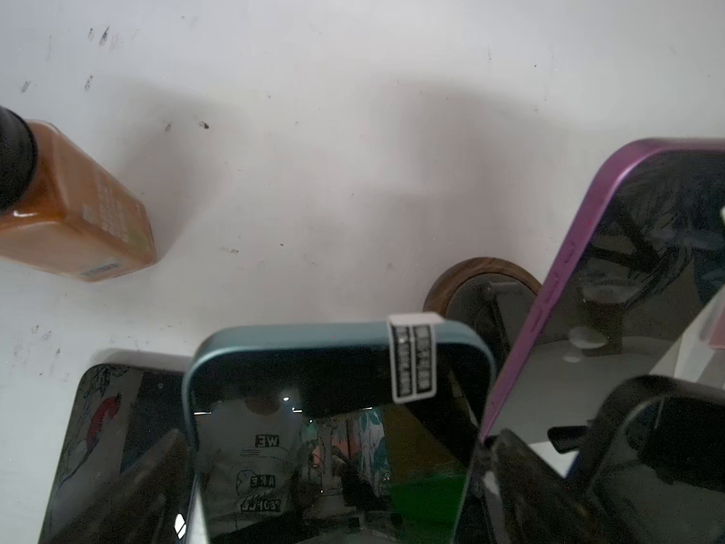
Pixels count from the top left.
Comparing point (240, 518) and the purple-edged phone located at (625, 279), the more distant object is the purple-edged phone located at (625, 279).
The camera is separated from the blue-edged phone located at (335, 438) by 8 cm.
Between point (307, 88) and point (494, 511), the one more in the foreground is point (494, 511).
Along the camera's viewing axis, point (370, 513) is 9 cm out.
